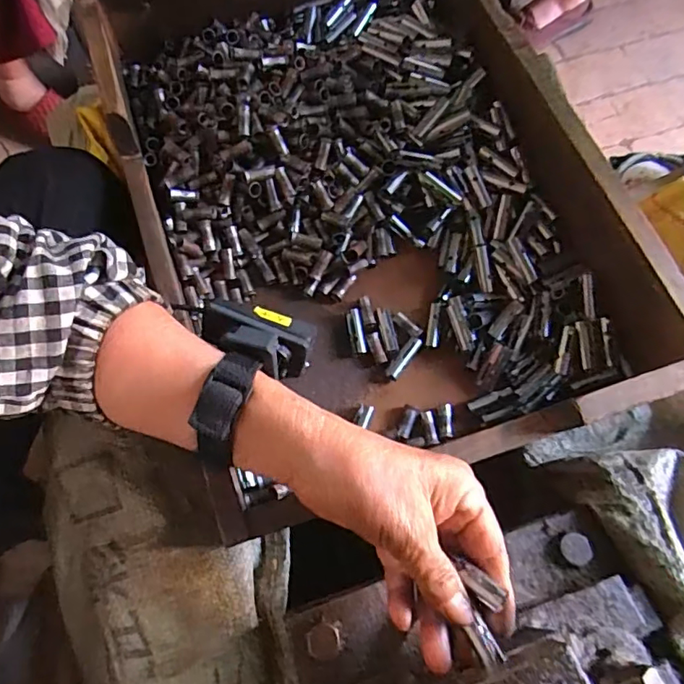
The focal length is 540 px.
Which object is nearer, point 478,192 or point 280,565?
point 280,565

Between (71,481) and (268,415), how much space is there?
0.645ft

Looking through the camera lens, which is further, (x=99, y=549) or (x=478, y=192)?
(x=478, y=192)

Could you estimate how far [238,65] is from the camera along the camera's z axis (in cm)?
42.4

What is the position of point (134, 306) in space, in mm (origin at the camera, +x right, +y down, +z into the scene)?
(-123, -22, 306)

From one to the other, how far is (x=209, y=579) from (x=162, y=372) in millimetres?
159

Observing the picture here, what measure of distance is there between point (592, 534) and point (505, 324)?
0.494 feet

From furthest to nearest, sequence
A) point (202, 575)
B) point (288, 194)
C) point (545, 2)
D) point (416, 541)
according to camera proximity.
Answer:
point (545, 2), point (288, 194), point (202, 575), point (416, 541)

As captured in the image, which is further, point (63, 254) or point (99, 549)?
point (99, 549)

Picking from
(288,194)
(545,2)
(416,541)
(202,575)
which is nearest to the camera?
(416,541)

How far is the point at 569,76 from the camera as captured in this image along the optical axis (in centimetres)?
113.6

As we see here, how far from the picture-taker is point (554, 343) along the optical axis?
16.45 inches

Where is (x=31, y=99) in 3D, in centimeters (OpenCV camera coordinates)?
(-59.4, -46.4, 94.2)

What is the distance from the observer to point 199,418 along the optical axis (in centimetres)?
28.2

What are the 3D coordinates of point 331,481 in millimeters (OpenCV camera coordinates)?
(-6, 70, 281)

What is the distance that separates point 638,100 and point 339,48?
0.913 m

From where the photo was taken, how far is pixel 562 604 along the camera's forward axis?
338 millimetres

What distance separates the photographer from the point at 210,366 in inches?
11.79

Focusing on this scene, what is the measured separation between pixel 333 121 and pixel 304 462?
29.0 cm

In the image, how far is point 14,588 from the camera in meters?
0.514

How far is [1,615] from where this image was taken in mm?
504

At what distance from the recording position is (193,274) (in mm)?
413

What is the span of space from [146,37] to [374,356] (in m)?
0.369
